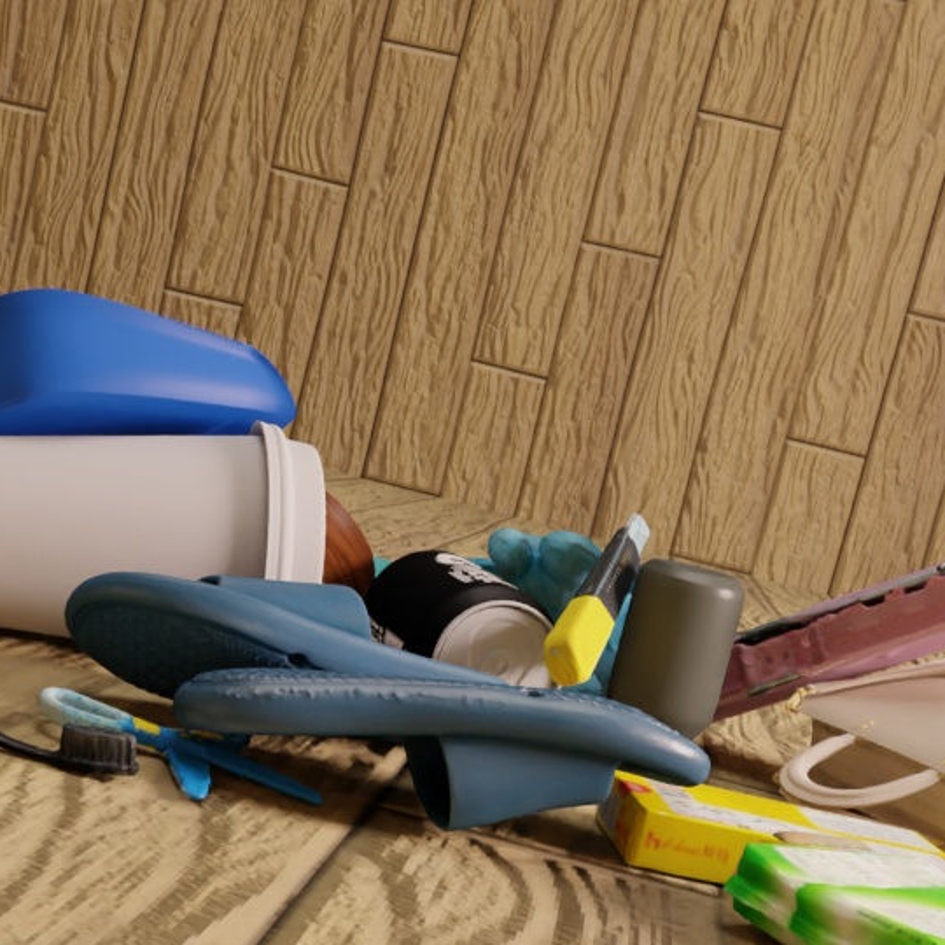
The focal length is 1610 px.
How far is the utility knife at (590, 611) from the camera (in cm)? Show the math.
Edges: (640, 514), (555, 685)
Real size across the view ≈ 10.2 cm
Size in the image = √((640 - 555)² + (685 - 514)²) = 191 px
Distance = focal length × real size / size in the image = 1610 × 10.2 / 191 = 86.0 cm
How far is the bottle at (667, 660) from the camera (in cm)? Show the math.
Edges: (704, 567), (663, 724)
Real size across the view ≈ 8.7 cm
Size in the image = √((704 - 663)² + (724 - 567)²) = 162 px
Distance = focal length × real size / size in the image = 1610 × 8.7 / 162 = 86.5 cm
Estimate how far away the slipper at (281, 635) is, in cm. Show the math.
Edges: (115, 677), (489, 677)
Real size across the view ≈ 16.6 cm
Size in the image = 489 - 115 = 374 px
Distance = focal length × real size / size in the image = 1610 × 16.6 / 374 = 71.5 cm
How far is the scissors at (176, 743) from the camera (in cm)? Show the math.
Edges: (43, 716), (317, 793)
Real size across the view ≈ 11.3 cm
Size in the image = √((317 - 43)² + (793 - 716)²) = 285 px
Distance = focal length × real size / size in the image = 1610 × 11.3 / 285 = 63.8 cm
